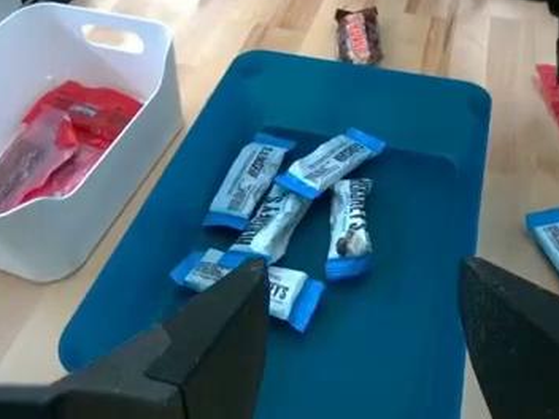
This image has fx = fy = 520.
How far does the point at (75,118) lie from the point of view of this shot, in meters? The camera's distance to the point at (75,118) comes out to 0.414 m.
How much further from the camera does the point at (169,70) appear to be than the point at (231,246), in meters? From the viewpoint, the point at (169,70) is farther than the point at (231,246) by approximately 0.052 m.
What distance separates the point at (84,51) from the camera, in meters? The estimated depth of the point at (84,51) from the camera is 0.437 m.
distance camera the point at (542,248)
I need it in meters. The camera's distance to the point at (542,248) comes out to 0.327 m.
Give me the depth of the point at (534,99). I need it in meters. The camera's distance to the point at (534,99) comes out to 0.422 m.
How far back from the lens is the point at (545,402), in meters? From the lens, the point at (545,402) is about 0.071 m away.
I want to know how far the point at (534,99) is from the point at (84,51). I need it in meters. The distance from the point at (534,99) to the point at (84,51) is 0.383 m.
